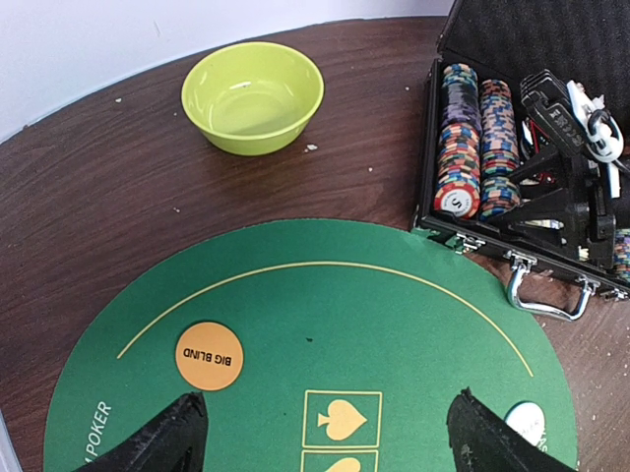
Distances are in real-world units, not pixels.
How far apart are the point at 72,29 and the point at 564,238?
48.1 cm

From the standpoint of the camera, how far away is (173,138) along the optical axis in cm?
27.0

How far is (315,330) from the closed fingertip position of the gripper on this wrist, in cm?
13.9

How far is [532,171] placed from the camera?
23.4 centimetres

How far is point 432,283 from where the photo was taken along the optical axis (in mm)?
255

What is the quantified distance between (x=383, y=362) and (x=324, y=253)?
93 millimetres

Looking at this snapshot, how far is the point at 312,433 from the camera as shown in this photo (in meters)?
0.208

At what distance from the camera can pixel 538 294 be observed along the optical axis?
0.880 ft

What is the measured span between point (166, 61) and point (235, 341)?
31.4 cm

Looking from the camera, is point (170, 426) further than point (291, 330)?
No

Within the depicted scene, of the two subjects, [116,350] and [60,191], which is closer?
[116,350]

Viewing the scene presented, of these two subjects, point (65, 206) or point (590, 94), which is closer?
point (65, 206)

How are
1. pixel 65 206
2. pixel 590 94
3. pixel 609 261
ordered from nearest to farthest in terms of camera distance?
pixel 609 261 → pixel 65 206 → pixel 590 94

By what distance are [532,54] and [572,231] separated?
0.740 feet

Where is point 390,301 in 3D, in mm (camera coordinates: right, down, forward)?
(50, 42, 246)

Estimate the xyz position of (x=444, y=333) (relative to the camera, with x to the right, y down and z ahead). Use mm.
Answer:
(94, 69, 243)

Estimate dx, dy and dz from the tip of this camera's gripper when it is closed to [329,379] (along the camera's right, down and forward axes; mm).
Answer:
(2, 42, 128)

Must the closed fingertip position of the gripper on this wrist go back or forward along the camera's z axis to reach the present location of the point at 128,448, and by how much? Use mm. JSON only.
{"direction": "back", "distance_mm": 36}

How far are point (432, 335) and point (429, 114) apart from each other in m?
0.196

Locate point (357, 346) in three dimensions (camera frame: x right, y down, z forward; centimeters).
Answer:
(2.4, 7.3, 23.2)

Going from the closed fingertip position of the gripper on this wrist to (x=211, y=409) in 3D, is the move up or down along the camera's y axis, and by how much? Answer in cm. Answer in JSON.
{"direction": "down", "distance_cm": 6.3}

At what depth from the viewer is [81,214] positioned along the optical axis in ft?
0.774

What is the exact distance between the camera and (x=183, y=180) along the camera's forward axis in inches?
10.16

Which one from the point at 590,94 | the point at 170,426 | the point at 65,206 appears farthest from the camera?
the point at 590,94

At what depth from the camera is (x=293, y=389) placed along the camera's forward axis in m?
0.216

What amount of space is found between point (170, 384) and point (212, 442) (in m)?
0.050

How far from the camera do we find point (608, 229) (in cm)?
15.9
